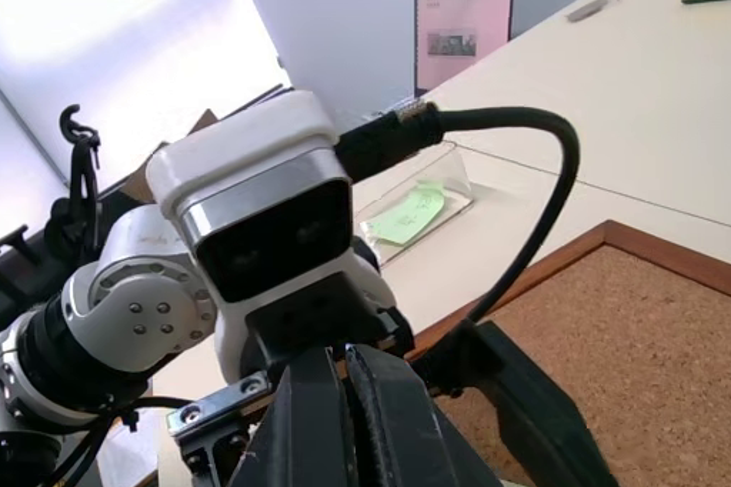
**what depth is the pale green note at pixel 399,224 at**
Its depth is about 50.5 cm.

